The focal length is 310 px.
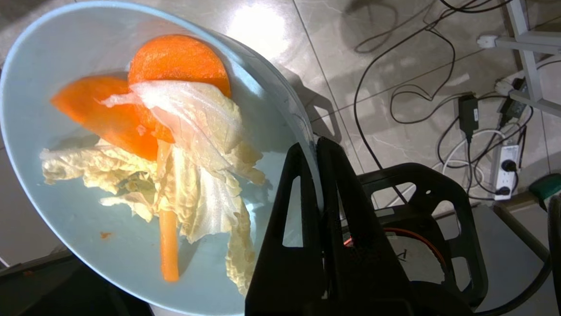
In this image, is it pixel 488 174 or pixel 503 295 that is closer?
pixel 503 295

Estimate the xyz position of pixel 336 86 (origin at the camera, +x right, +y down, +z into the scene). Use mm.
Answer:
(185, -230, 1004)

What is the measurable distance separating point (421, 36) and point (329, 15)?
0.935 ft

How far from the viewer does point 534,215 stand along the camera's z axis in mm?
1031

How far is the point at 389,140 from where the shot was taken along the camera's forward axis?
107.0 cm

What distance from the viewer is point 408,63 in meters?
0.956

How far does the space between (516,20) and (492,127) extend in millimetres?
393

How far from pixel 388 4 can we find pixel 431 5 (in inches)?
4.91

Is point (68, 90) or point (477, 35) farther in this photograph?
point (477, 35)

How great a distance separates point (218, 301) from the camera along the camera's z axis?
176 millimetres

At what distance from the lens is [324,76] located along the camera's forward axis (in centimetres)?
99.3

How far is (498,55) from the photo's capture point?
921 mm

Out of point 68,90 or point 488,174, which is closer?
point 68,90

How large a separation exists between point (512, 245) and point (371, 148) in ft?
1.751

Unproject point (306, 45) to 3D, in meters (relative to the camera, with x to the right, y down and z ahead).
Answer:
(0.081, -0.347, 0.959)

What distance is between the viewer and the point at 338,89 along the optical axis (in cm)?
100.7

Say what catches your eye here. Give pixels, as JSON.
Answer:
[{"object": "scraps", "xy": [172, 145]}, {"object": "light-blue dish", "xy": [75, 218]}]

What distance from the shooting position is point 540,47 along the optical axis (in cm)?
68.2
